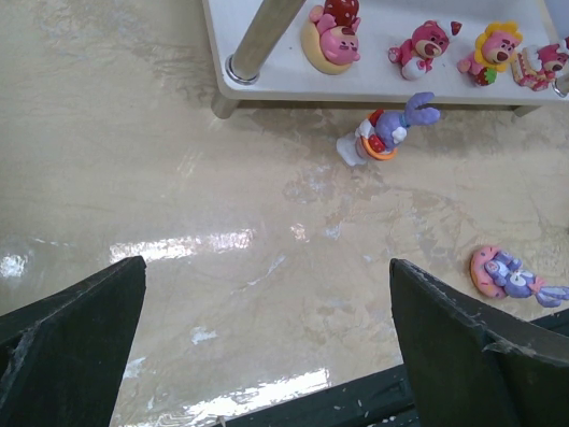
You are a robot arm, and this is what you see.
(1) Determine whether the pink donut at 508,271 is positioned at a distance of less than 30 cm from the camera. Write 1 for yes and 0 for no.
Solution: 0
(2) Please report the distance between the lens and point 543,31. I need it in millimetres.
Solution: Close to 578 mm.
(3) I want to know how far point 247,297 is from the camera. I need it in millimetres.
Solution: Estimated at 372 mm.
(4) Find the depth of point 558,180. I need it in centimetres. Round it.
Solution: Roughly 61 cm from the viewpoint.
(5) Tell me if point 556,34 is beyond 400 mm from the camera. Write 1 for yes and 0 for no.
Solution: 1
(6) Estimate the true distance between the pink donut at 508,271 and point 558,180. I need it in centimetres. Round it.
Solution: It comes to 24 cm.
